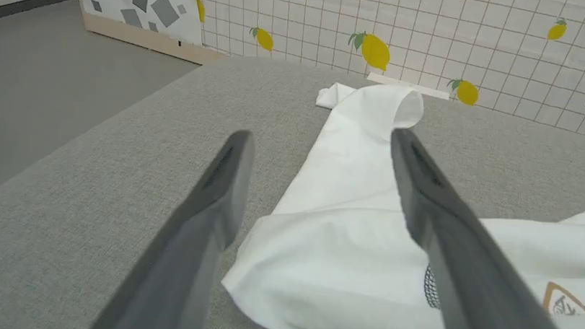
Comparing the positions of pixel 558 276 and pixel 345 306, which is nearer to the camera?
pixel 345 306

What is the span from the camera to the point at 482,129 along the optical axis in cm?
35.5

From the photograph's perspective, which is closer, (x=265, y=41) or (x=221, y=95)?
(x=221, y=95)

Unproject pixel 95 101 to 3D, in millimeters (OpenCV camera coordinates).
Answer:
(-581, -188, 1045)

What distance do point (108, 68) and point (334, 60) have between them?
0.767 m

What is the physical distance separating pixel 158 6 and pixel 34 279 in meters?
1.135

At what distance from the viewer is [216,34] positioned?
3.636ft

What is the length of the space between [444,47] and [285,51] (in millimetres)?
448

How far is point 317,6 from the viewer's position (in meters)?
0.915

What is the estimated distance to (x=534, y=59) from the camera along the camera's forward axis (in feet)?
2.529

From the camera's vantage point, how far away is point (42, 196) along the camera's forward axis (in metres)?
0.262

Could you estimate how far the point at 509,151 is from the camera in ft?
1.062

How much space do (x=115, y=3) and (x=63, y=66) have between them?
277mm

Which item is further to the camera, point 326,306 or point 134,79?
point 134,79

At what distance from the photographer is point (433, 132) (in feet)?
1.125

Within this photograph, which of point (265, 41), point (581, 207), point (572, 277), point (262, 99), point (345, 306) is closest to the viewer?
point (345, 306)

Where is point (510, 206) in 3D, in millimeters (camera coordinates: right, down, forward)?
(163, 32, 264)

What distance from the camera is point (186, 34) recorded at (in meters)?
1.155

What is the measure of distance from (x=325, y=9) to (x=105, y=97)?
70.2 centimetres

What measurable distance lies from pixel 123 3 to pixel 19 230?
1.195 metres

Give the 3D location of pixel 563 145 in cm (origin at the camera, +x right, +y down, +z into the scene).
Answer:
(27.2, -1.8, 34.2)

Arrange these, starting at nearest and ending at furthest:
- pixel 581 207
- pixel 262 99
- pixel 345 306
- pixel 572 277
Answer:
pixel 345 306, pixel 572 277, pixel 581 207, pixel 262 99

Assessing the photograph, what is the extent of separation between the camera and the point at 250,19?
1024 millimetres
